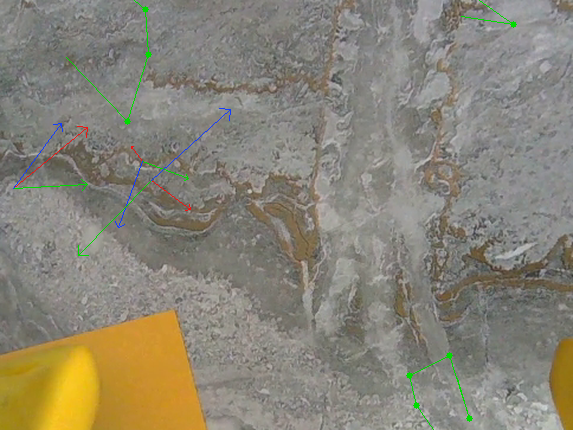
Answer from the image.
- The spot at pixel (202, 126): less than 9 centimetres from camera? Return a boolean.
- False
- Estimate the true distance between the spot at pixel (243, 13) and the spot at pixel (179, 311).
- Approximately 10.9 centimetres
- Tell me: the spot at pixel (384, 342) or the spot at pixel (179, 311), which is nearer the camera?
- The spot at pixel (384, 342)
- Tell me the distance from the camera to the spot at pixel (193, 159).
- Approximately 16.9 centimetres
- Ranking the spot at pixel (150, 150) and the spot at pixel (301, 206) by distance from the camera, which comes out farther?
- The spot at pixel (150, 150)
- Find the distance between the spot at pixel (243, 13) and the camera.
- Approximately 15.5 centimetres
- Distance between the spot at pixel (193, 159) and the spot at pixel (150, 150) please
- Approximately 2.1 centimetres
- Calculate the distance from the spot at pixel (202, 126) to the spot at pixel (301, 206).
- Approximately 4.9 centimetres
